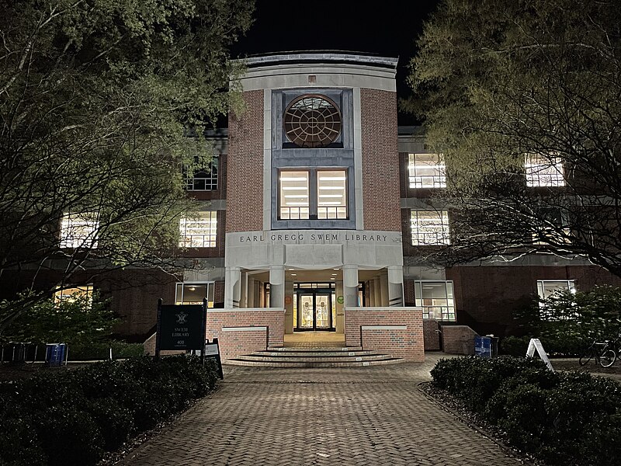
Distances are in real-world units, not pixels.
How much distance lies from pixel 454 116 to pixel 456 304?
888cm

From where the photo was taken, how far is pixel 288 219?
21.3 m

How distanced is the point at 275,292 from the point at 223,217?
5353 mm

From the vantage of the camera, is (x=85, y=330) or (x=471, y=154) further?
(x=85, y=330)

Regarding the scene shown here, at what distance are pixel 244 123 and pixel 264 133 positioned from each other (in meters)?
1.02

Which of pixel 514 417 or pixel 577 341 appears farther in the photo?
pixel 577 341

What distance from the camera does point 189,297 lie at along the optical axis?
23375mm

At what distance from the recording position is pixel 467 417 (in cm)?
807

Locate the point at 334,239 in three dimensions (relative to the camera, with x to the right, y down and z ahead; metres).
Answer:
(1.03, 0.28, 20.72)

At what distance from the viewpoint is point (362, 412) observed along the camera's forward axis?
28.0 feet

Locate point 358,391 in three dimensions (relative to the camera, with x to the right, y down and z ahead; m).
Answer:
(1.08, 3.58, 11.12)

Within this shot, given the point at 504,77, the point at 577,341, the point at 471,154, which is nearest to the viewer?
the point at 504,77

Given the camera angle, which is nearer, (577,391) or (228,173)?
(577,391)

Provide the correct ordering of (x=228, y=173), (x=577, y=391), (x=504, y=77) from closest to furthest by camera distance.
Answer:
(x=577, y=391) < (x=504, y=77) < (x=228, y=173)

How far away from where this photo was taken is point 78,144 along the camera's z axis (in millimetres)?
8820

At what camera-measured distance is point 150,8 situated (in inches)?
445

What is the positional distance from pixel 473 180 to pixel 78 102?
985cm

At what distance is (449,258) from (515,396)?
5.94m

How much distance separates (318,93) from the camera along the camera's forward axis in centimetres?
2206

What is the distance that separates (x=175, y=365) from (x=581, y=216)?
27.3ft

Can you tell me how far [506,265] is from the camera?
75.1 feet

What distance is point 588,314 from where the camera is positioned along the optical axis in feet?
62.4

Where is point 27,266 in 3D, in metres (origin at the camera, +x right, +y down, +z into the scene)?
(-12.81, 1.49, 22.34)
